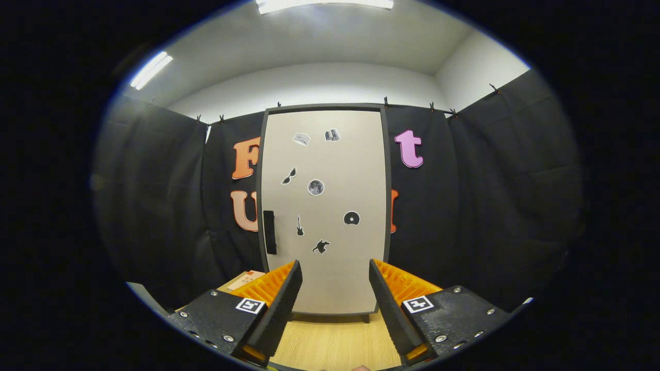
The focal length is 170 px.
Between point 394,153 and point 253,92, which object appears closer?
point 394,153

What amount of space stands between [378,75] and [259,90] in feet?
4.200

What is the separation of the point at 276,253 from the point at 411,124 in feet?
3.593

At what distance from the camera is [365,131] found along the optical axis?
385 millimetres

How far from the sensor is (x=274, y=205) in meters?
0.383

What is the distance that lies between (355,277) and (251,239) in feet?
2.738

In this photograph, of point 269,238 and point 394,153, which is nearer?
point 269,238

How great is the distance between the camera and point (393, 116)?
949 millimetres

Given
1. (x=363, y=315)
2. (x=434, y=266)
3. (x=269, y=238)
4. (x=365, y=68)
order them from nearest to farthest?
1. (x=269, y=238)
2. (x=363, y=315)
3. (x=434, y=266)
4. (x=365, y=68)

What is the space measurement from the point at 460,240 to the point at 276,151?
117.8 cm

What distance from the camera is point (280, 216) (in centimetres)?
38.1

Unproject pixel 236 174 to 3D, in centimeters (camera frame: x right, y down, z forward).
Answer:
(-64.7, -13.6, 97.6)

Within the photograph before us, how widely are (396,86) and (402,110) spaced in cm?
66.6

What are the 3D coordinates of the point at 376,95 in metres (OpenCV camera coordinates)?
(0.385, -1.015, 1.269)

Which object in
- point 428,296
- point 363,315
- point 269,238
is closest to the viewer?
point 428,296

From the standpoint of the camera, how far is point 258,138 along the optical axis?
38.71 inches

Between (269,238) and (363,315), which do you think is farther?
(363,315)

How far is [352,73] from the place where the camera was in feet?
4.300

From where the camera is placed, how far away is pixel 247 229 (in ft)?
3.153

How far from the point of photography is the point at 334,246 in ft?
1.232

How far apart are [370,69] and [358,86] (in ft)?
1.259

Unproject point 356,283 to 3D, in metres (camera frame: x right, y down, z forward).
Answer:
(0.056, 0.272, 0.379)

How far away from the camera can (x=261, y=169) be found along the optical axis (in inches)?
15.34
